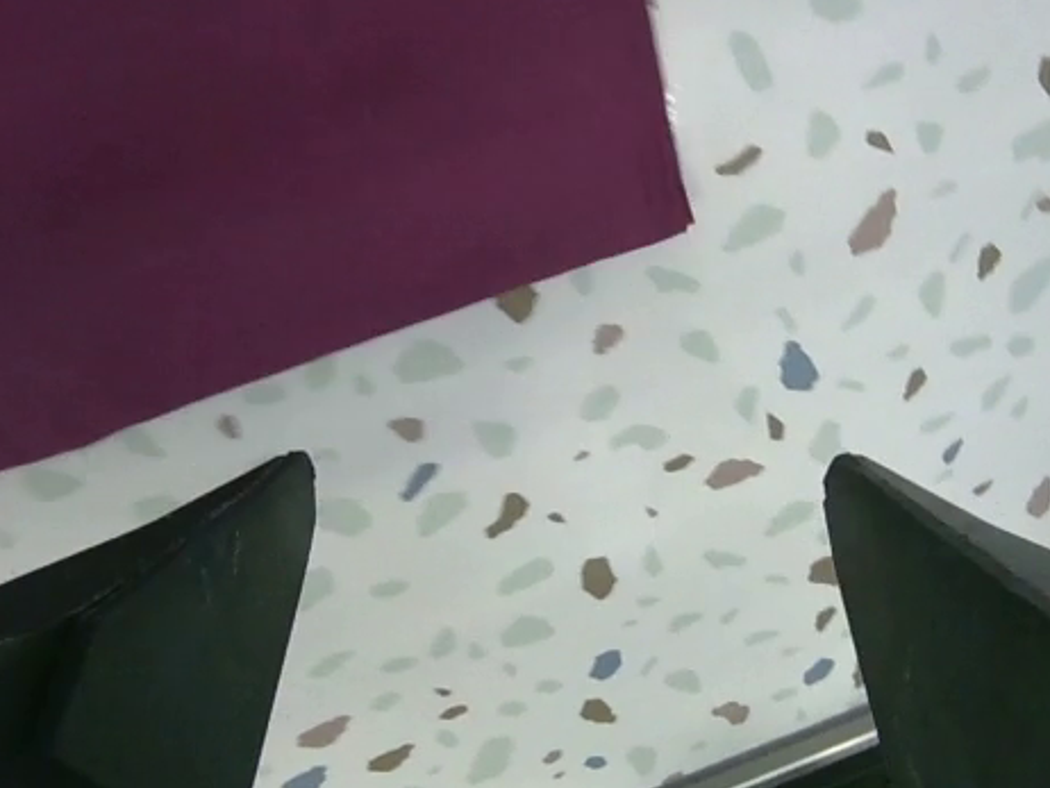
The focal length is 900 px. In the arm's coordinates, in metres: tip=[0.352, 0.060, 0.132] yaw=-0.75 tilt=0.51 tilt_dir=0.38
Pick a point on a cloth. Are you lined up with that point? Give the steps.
Cloth: pixel (219, 96)
Going straight down, the gripper lands at: (476, 270)
Offset right in the image ≈ -0.062 m
Offset up in the image ≈ 0.050 m
Image right, in the arm's axes = (cos(yaw), sin(yaw)) = (cos(-0.75), sin(-0.75)) = (0.732, -0.682)
Image up, in the arm's axes = (-sin(yaw), cos(yaw)) = (0.682, 0.732)
Move = offset right × image right + offset up × image up = -0.062 × (0.732, -0.682) + 0.050 × (0.682, 0.732) = (-0.011, 0.079) m
Target = tip + move = (0.352, 0.060) + (-0.011, 0.079) = (0.341, 0.139) m
Distance to move = √((-0.011)² + 0.079²) = 0.080 m
Lined up (within 0.02 m)? 0.080 ≥ 0.02, so no
